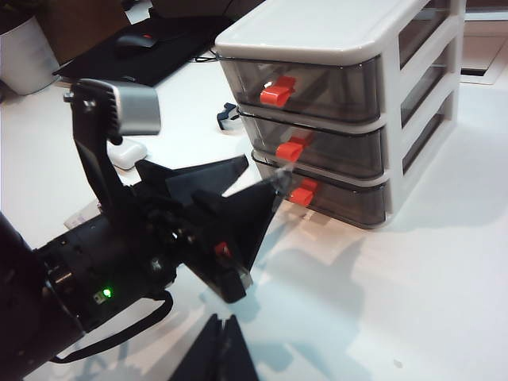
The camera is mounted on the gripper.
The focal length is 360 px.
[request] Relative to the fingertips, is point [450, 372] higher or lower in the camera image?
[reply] Lower
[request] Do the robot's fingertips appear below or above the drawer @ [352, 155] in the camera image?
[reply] Below
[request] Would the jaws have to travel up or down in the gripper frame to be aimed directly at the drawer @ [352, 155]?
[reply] Down
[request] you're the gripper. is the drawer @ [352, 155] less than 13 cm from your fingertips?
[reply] No
